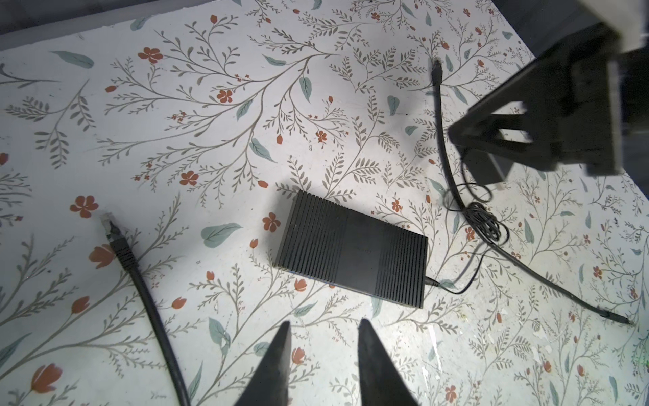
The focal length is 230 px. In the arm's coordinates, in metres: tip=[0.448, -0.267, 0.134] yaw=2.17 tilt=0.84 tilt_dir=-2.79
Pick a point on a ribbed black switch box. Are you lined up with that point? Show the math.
Ribbed black switch box: at (351, 253)
Spot straight below the gripper: (287, 310)
Offset right in the image ≈ 0.052 m
Offset up in the image ≈ 0.044 m
Image right, in the arm's axes = (cos(yaw), sin(yaw)) = (cos(2.17), sin(2.17)) = (-0.564, 0.826)
Image up, in the arm's axes = (-sin(yaw), cos(yaw)) = (-0.826, -0.564)
Move = offset right × image right + offset up × image up = 0.052 × (-0.564, 0.826) + 0.044 × (-0.826, -0.564) = (-0.066, 0.018) m
Goal = tip + move = (0.448, -0.267) + (-0.066, 0.018) = (0.382, -0.249) m
Distance to move = √((-0.066)² + 0.018²) = 0.068 m
Lined up (within 0.02 m)? 0.068 ≥ 0.02, so no
